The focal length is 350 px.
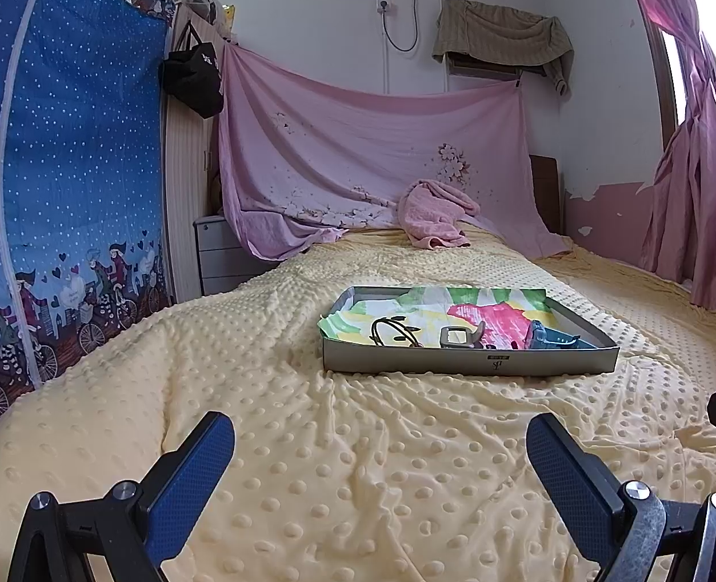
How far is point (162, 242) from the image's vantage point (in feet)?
3.887

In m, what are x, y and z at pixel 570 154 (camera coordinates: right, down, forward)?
(1.192, -0.810, 1.640)

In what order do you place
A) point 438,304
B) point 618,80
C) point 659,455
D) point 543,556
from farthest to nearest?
point 618,80 > point 438,304 > point 659,455 > point 543,556

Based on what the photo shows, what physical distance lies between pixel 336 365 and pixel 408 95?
72.06 inches

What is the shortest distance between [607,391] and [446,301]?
31.8 centimetres

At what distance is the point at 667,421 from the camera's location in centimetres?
21.8

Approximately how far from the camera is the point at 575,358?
32.8 centimetres

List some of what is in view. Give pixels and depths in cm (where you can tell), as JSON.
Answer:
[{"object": "shallow grey tray", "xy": [467, 362], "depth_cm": 33.9}, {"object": "blanket", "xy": [387, 489], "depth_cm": 20.2}, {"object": "blue fabric wardrobe", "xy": [38, 192]}, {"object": "pink towel", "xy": [435, 215], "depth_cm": 137.4}]

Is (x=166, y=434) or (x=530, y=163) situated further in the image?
(x=530, y=163)

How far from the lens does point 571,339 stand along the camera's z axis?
37.0 cm

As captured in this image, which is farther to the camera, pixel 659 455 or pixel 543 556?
pixel 659 455

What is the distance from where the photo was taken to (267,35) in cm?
168.0

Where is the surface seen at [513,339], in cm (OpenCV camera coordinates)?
(21.3, 6.5, 44.7)

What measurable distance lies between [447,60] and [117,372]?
210.6cm

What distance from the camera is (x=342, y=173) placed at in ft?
5.411

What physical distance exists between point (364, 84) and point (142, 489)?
81.82 inches

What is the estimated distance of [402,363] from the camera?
1.142 ft

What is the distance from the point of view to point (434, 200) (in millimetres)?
1488
